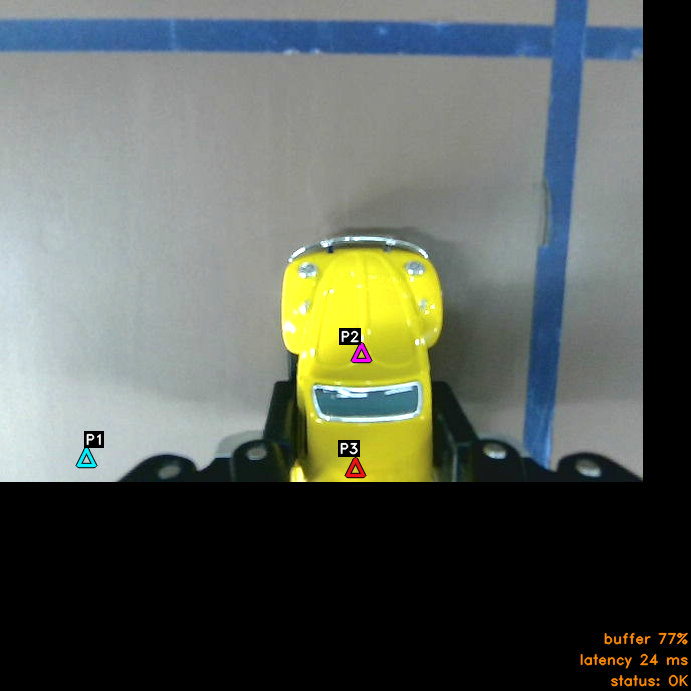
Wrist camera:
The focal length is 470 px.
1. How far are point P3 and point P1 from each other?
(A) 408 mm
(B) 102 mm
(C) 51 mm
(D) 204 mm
B
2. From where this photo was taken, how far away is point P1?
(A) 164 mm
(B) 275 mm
A
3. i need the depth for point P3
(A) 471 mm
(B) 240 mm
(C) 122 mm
C
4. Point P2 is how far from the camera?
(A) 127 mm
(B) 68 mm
A
